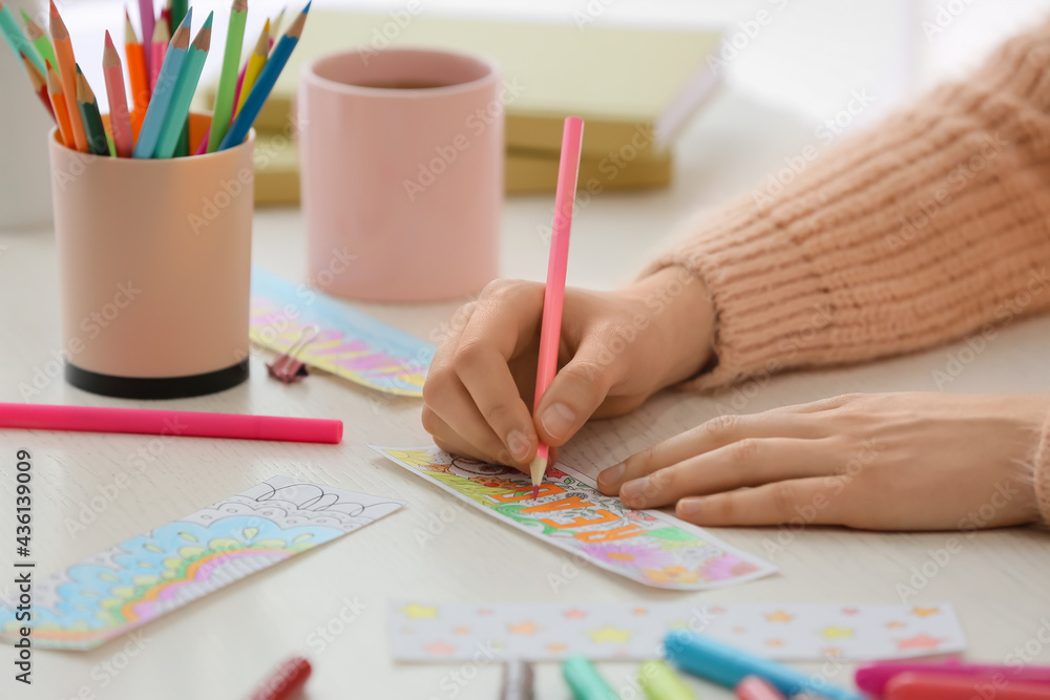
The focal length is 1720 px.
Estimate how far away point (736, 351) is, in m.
0.732
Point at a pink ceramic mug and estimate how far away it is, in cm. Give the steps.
Position in the image: (400, 174)
Opposite edges: (398, 50), (404, 300)
Size in pixels = √((404 - 398)² + (300 - 50)²) = 250 px
Real size ≈ 11.7 cm
Distance = focal length × real size / size in pixels = 1720 × 11.7 / 250 = 80.5 cm
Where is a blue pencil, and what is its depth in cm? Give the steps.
Position in the image: (164, 91)
Opposite edges: (141, 157), (191, 7)
Size in pixels = √((191 - 141)² + (157 - 7)²) = 158 px
Real size ≈ 6.0 cm
Distance = focal length × real size / size in pixels = 1720 × 6.0 / 158 = 65.3 cm
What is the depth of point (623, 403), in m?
0.704
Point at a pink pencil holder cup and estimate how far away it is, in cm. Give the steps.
Position in the image: (154, 270)
Opposite edges: (156, 398), (192, 117)
Size in pixels = √((192 - 156)² + (398 - 117)²) = 283 px
Real size ≈ 11.4 cm
Distance = focal length × real size / size in pixels = 1720 × 11.4 / 283 = 69.3 cm
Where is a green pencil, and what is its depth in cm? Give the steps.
Position in the image: (184, 92)
Opposite edges: (163, 157), (211, 13)
Size in pixels = √((211 - 163)² + (157 - 13)²) = 152 px
Real size ≈ 5.8 cm
Distance = focal length × real size / size in pixels = 1720 × 5.8 / 152 = 65.6 cm
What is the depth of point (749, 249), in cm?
75.4
